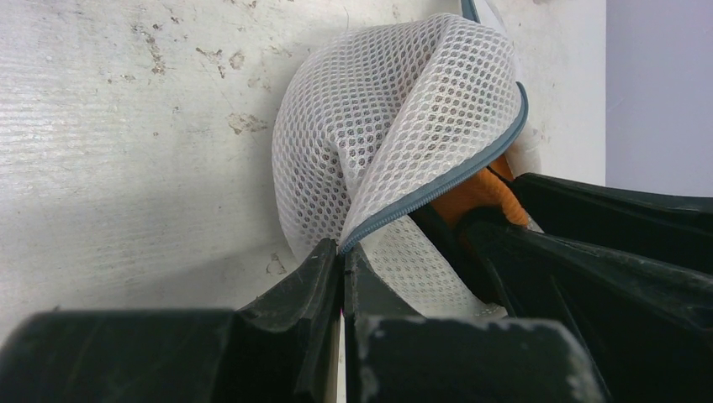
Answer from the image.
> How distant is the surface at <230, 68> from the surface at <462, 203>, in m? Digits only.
0.134
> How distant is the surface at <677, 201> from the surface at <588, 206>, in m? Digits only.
0.033
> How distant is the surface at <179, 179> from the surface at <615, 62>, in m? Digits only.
0.737
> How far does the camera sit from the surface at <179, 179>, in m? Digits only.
0.170
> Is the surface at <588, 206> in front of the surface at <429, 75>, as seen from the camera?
No.
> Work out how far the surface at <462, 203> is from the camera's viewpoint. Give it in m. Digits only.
0.173
